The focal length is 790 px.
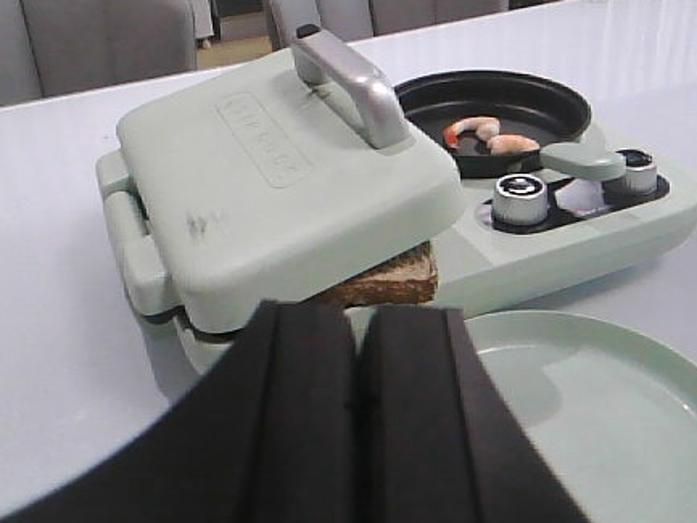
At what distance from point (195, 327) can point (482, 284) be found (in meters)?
0.162

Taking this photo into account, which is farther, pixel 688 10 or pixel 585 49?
pixel 688 10

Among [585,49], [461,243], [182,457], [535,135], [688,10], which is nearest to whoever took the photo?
[182,457]

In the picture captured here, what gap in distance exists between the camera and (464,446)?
0.085 metres

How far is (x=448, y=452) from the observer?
0.273 feet

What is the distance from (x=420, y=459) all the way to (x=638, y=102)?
77.3cm

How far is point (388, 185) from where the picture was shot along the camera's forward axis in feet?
1.364

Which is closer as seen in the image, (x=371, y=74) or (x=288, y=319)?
(x=288, y=319)

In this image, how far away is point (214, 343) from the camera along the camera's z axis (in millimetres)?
412

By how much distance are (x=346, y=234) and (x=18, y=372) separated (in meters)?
0.234

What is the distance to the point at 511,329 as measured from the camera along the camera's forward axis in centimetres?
47.1

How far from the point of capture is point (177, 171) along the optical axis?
48.4 cm

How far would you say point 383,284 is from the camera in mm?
420

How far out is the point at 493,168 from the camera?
0.532 metres

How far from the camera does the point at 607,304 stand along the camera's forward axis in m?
0.512

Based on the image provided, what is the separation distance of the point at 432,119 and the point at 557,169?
17.4 centimetres

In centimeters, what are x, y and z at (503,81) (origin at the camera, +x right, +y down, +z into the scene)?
(13.0, -15.1, 65.0)

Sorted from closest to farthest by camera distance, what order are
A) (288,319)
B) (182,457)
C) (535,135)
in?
(182,457) < (288,319) < (535,135)

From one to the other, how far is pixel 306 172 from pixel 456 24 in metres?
0.655

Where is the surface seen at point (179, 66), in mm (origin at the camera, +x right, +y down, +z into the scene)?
(-273, -314, 1258)

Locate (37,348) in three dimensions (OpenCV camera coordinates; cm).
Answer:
(-19.6, 5.4, 51.4)

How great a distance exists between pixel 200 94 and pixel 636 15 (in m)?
0.691

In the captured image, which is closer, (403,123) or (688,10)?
(403,123)
